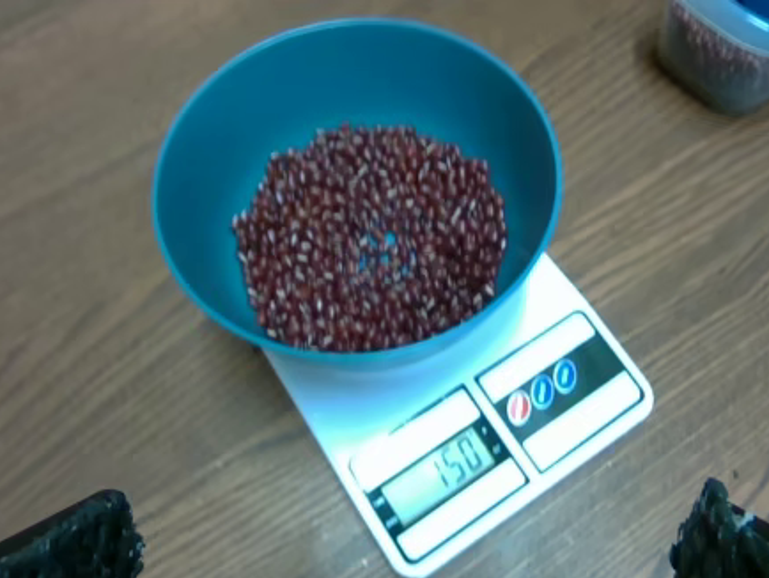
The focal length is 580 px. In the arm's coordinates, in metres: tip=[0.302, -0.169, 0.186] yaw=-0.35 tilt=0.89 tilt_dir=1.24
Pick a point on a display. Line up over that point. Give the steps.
Display: at (461, 460)
Where the gripper would land: (422, 564)
Error right in the image: about 0.019 m
Error up in the image: about 0.045 m
Image right, in the arm's axes = (cos(yaw), sin(yaw)) = (cos(-0.35), sin(-0.35)) = (0.939, -0.343)
Image up, in the arm's axes = (-sin(yaw), cos(yaw)) = (0.343, 0.939)
Move = error right * image right + error up * image up = 0.019 * (0.939, -0.343) + 0.045 * (0.343, 0.939) = (0.033, 0.036) m
Goal = tip + move = (0.302, -0.169) + (0.033, 0.036) = (0.335, -0.133) m
Distance to move = sqrt(0.033^2 + 0.036^2) = 0.049 m
Lined up already (within 0.02 m)? 0.049 >= 0.02, so no
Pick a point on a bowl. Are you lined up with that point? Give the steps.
Bowl: at (367, 71)
Where the gripper would land: (422, 564)
Error right in the image: about -0.029 m
Error up in the image: about 0.222 m
Image right, in the arm's axes = (cos(yaw), sin(yaw)) = (cos(-0.35), sin(-0.35)) = (0.939, -0.343)
Image up, in the arm's axes = (-sin(yaw), cos(yaw)) = (0.343, 0.939)
Move = error right * image right + error up * image up = -0.029 * (0.939, -0.343) + 0.222 * (0.343, 0.939) = (0.049, 0.218) m
Goal = tip + move = (0.302, -0.169) + (0.049, 0.218) = (0.351, 0.049) m
Distance to move = sqrt(0.049^2 + 0.218^2) = 0.223 m
Lined up (within 0.02 m)? 0.223 >= 0.02, so no
